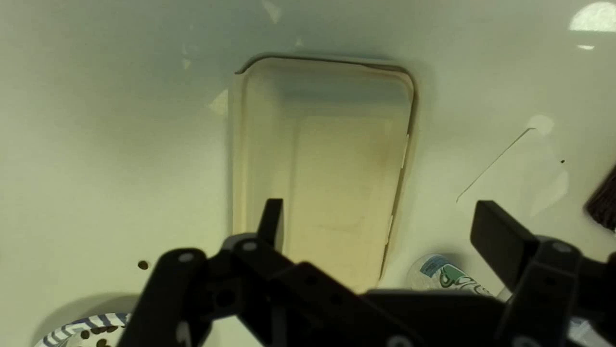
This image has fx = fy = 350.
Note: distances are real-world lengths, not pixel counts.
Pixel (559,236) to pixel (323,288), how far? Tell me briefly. About 53.5 cm, straight-line.
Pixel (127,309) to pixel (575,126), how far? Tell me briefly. About 54.1 cm, straight-line.
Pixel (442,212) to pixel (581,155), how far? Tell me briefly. About 19.3 cm, straight-line.
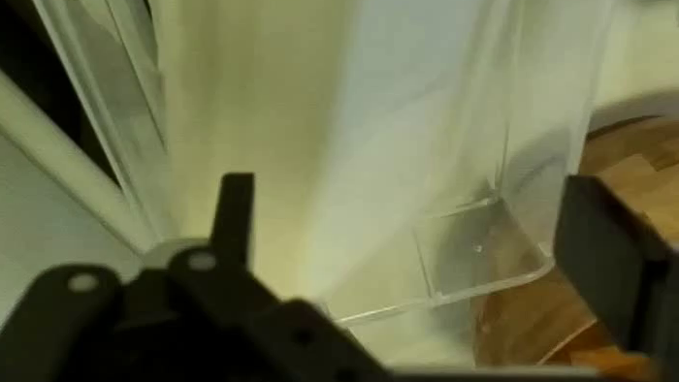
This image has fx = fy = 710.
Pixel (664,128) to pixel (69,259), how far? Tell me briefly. About 37.3 cm, straight-line.
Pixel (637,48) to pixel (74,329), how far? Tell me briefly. About 43.3 cm, straight-line.
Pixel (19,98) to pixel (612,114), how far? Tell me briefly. About 38.3 cm, straight-line.
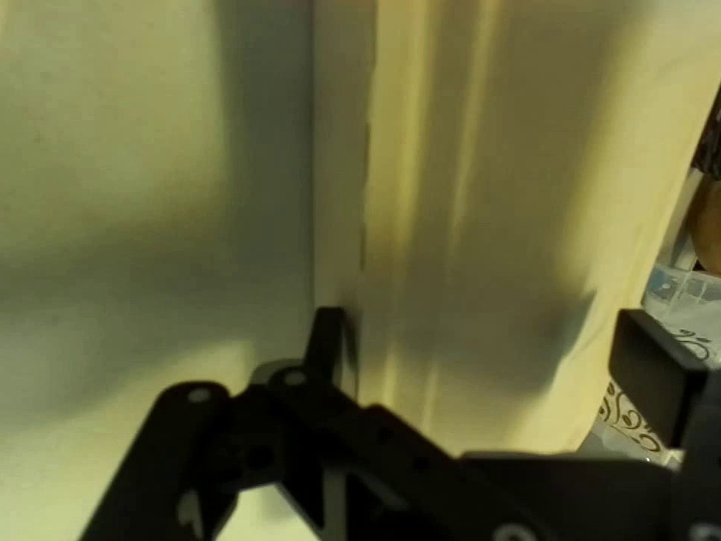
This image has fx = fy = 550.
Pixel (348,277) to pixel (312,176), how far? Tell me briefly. About 4.2 cm, straight-line.
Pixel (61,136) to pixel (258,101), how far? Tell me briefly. About 4.6 cm, straight-line.
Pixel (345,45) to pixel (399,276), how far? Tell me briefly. About 4.8 cm, straight-line.
